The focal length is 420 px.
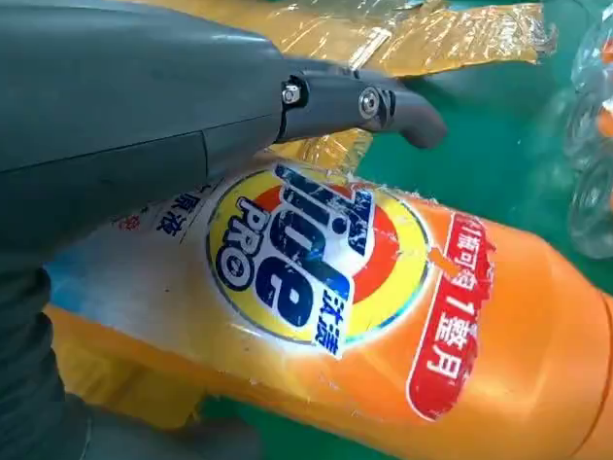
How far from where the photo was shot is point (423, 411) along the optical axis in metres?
0.091

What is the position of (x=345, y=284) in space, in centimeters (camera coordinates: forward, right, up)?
(9.8, 0.9, -1.3)

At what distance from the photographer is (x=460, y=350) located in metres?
0.091

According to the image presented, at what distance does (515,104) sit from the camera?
213 mm

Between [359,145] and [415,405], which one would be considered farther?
[359,145]

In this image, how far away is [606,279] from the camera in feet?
0.487

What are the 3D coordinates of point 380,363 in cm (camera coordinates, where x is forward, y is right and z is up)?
(9.3, 1.7, -3.0)

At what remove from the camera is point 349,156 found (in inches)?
7.84

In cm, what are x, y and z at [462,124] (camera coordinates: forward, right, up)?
(20.9, 8.0, 5.4)

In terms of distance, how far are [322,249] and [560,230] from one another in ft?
0.386

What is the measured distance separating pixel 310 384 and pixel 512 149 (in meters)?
0.158

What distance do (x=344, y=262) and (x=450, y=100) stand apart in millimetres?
159

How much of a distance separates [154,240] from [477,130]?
167 mm

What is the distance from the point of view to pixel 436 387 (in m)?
0.090

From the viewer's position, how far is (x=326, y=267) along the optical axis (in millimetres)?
100

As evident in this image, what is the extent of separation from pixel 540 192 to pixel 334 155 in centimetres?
9.4

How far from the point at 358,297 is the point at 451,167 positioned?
120mm

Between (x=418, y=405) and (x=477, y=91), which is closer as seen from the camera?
(x=418, y=405)

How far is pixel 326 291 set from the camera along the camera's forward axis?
9.8 centimetres

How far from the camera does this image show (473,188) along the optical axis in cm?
18.3
